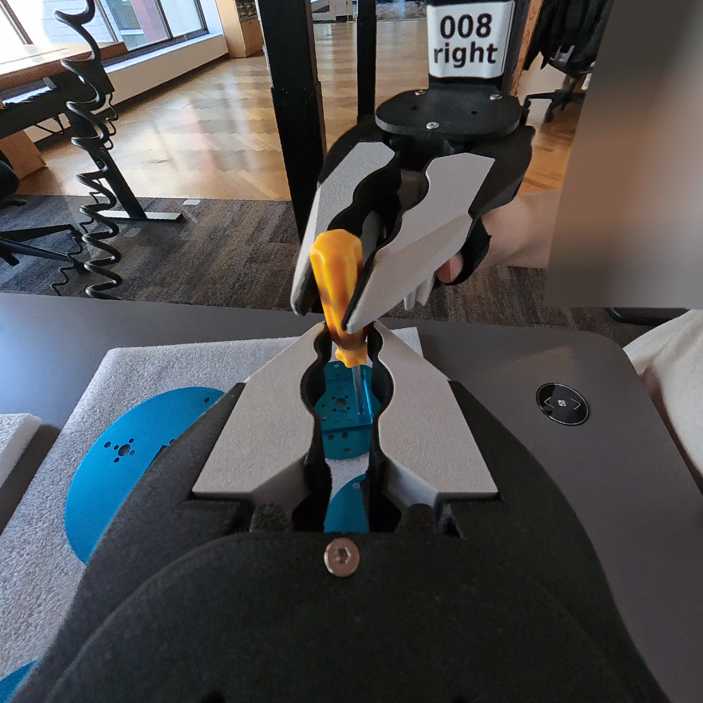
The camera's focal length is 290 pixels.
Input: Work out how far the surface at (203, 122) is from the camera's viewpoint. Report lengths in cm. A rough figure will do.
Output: 306 cm
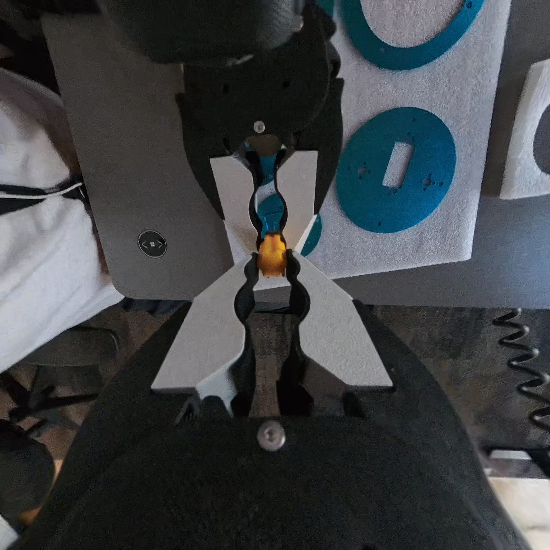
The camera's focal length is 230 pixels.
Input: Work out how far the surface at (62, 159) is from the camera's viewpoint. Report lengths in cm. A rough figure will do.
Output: 25 cm
